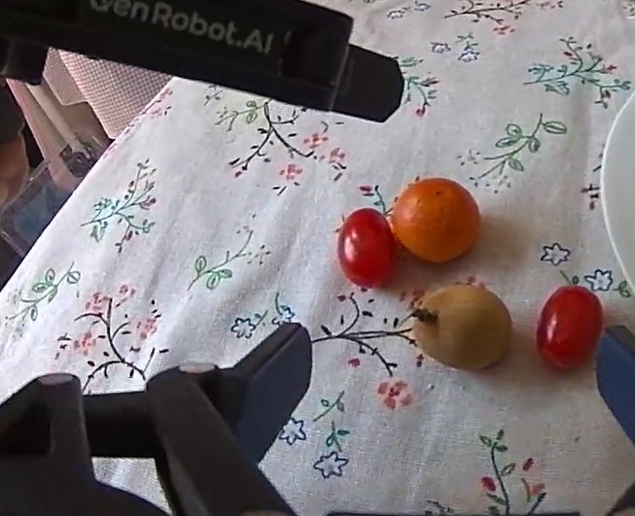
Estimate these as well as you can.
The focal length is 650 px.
- Give the depth of the point at (115, 187) relative to the camera. Report lengths in cm.
- 31.9 centimeters
- How far off is the point at (268, 317) from whoever took this picture in cm?
- 24.0 centimeters
- From where this photo was taken, how far away is the point at (510, 229) in cm?
- 22.7 centimeters
- How far is the point at (579, 445) from me, looking through this camera in cm?
- 17.2 centimeters
- Given the point at (99, 250) and the point at (3, 22), return the one farther from the camera.
- the point at (99, 250)
- Could you tell me how far apart the point at (115, 187) and the point at (579, 445) really are in cm?
- 24.6 centimeters
- Distance, the point at (99, 250) to the point at (464, 238) in cm?
- 16.9 centimeters
